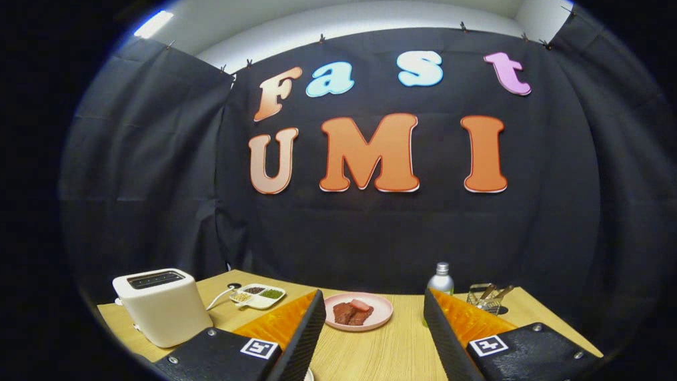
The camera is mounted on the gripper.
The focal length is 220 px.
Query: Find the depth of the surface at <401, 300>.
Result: 527 millimeters
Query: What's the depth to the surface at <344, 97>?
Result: 815 millimeters
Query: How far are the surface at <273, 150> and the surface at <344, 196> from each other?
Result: 435 millimeters
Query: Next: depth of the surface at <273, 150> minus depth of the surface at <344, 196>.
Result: 171 millimeters
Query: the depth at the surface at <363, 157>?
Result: 759 millimeters
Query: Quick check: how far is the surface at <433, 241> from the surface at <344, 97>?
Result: 708 millimeters
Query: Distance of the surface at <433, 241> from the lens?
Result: 643 millimeters
